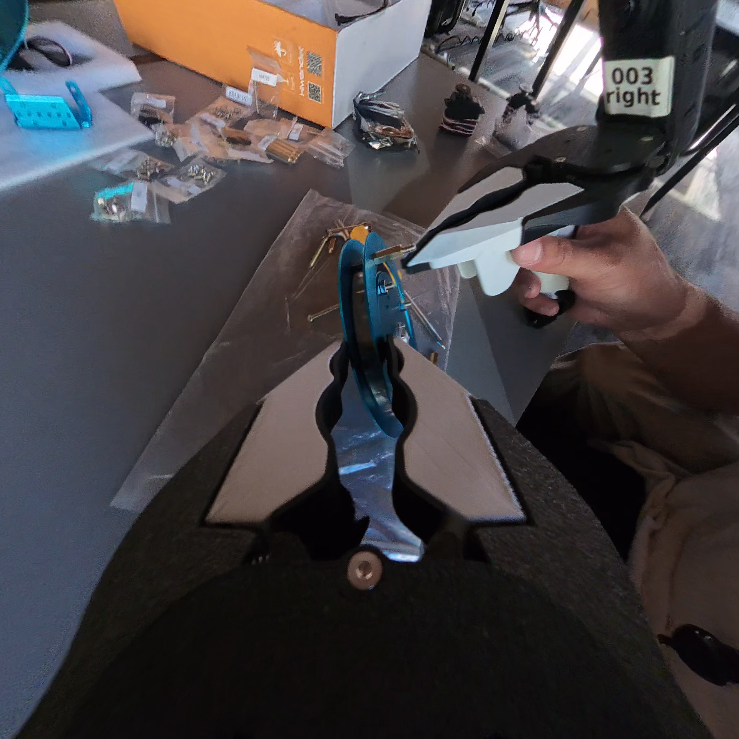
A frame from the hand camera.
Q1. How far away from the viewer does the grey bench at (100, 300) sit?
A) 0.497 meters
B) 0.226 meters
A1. B)

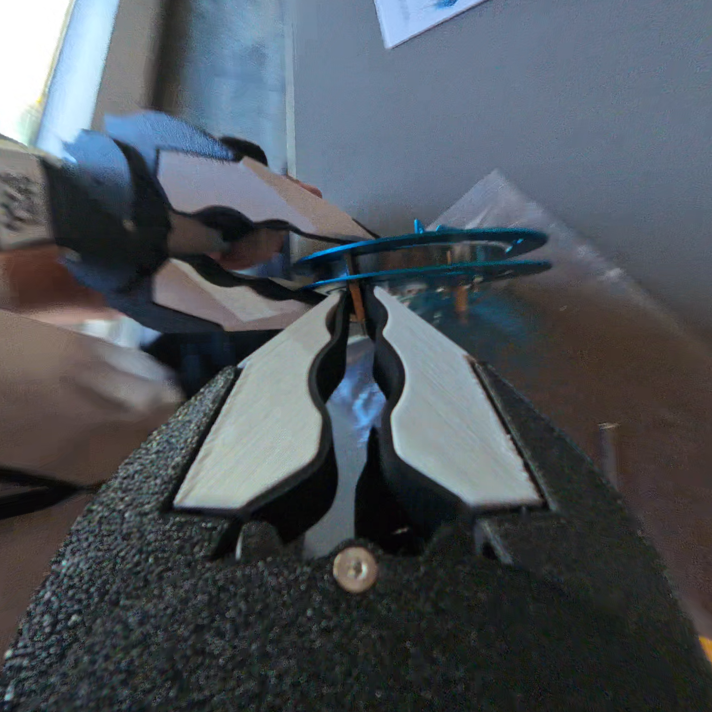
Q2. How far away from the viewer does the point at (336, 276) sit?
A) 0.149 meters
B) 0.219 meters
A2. A)

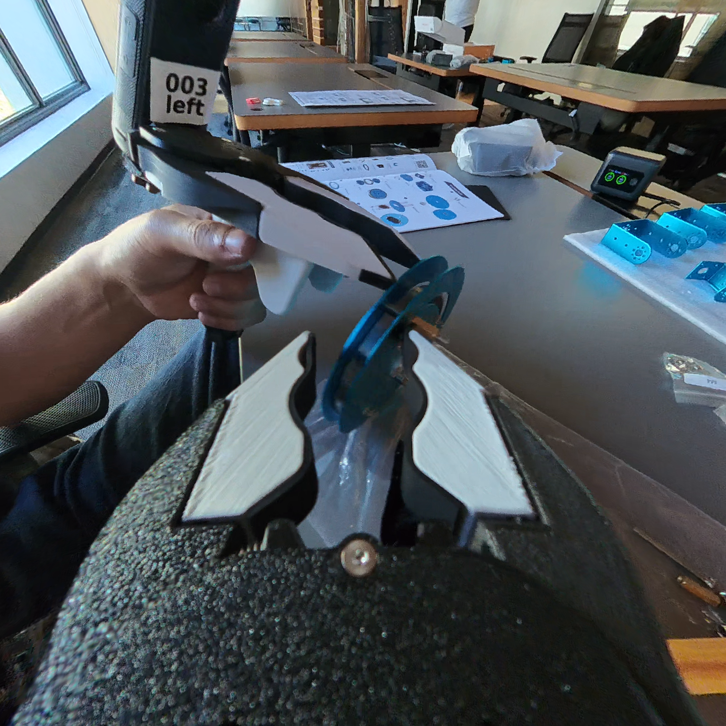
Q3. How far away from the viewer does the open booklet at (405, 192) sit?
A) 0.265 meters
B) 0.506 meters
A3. B)

